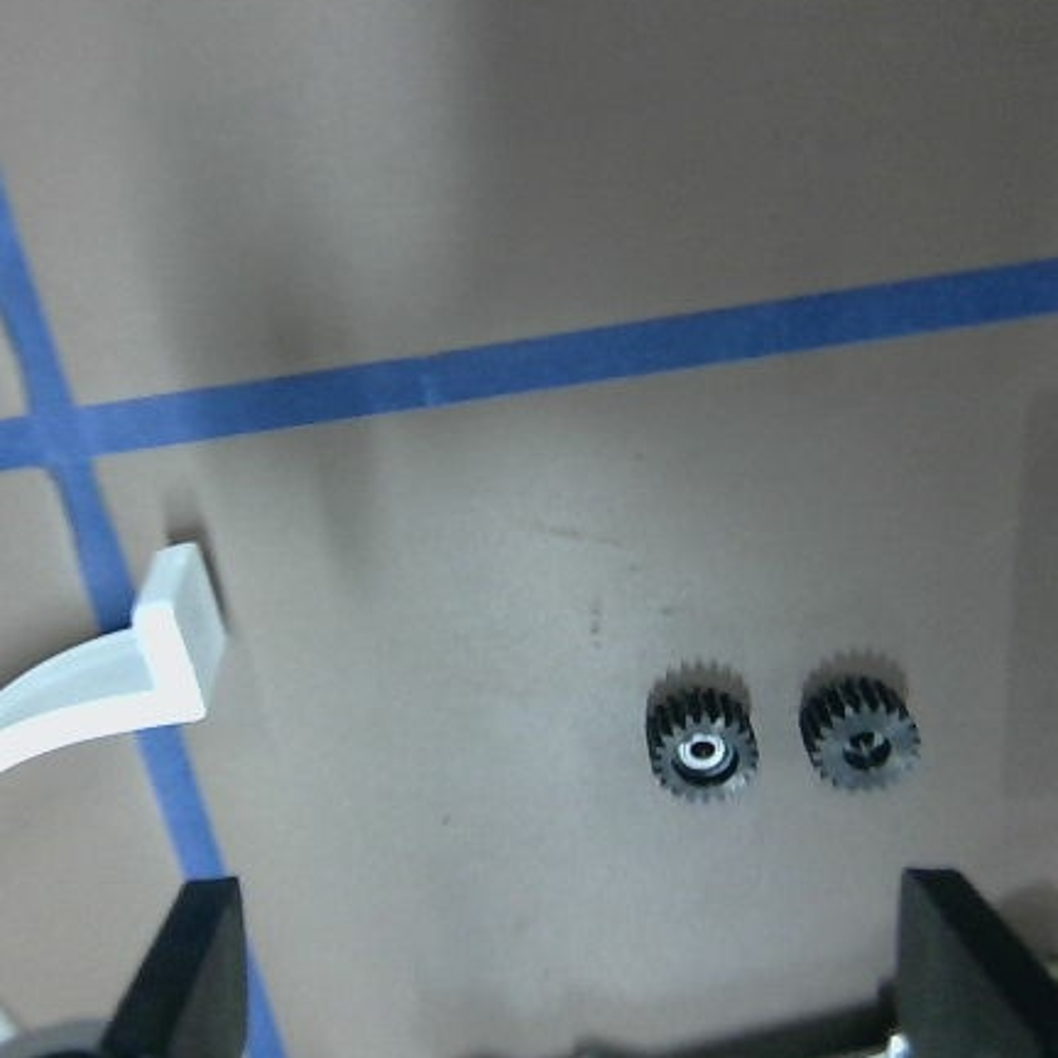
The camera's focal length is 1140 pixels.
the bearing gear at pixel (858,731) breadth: 0.8 inches
